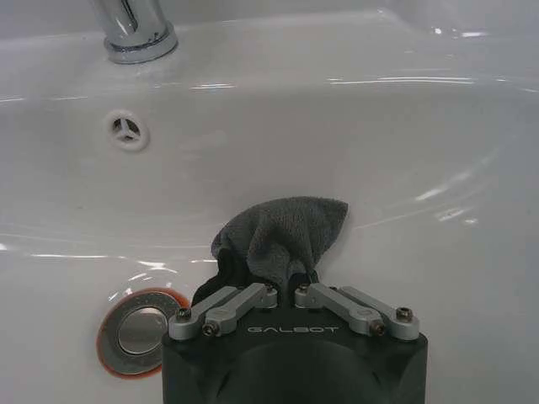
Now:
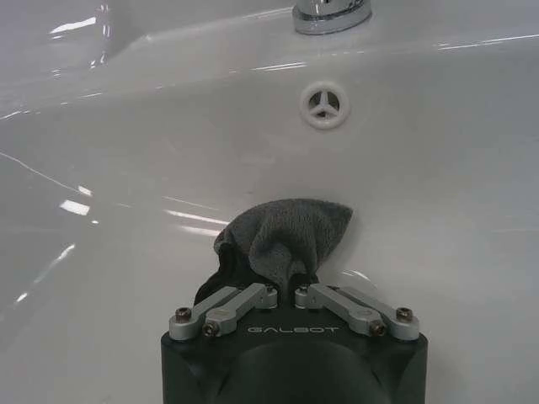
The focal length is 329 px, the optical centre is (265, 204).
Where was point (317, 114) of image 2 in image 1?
[123, 138]
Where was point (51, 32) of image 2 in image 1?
out of view
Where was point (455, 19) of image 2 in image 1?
[224, 61]
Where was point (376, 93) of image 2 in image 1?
[167, 121]
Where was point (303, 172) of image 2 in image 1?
[120, 189]
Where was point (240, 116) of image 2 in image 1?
[53, 139]
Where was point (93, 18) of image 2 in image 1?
out of view
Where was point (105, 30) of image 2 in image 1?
out of view
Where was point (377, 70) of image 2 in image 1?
[164, 102]
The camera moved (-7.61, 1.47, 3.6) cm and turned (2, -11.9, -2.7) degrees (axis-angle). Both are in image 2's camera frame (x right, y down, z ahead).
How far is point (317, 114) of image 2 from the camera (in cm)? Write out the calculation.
In image 1: (123, 138)
Lens distortion: small
Without the rotation = (123, 138) rotated by (-2, 11.9, 2.7) degrees = (202, 149)
Parallax in x = 202 - 317 = -115 px
Pixels from centre = 202 - 265 = -63 px
Depth = (focal length × move right - pixels from centre × move ahead) / parallax = (329 × (-7.61) - (-63) × 3.6) / (-115) = (-2503.69 - (-226.8)) / (-115) = -2276.89 / (-115) = 19.8 cm
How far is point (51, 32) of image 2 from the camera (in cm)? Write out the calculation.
In image 1: out of view, so can't triangulate
Estimated depth ≈ 26.8 cm
